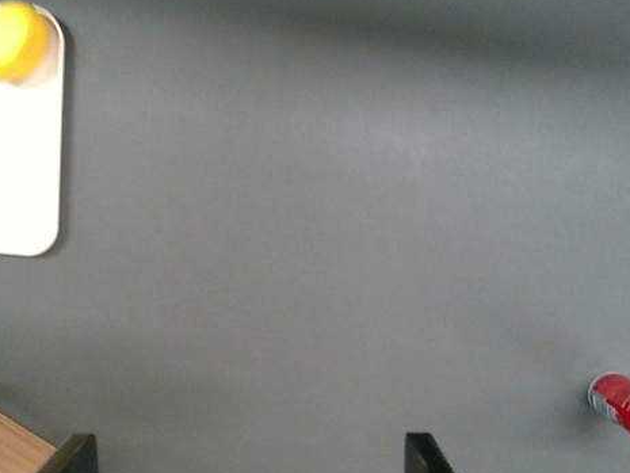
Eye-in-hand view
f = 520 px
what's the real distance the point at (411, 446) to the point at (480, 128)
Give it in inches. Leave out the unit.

19.1

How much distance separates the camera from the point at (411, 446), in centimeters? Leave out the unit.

13.1

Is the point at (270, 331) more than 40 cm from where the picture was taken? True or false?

true

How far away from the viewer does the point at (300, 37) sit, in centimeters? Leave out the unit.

54.8

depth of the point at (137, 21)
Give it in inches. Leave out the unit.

21.2

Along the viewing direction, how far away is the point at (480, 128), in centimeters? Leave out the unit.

56.4

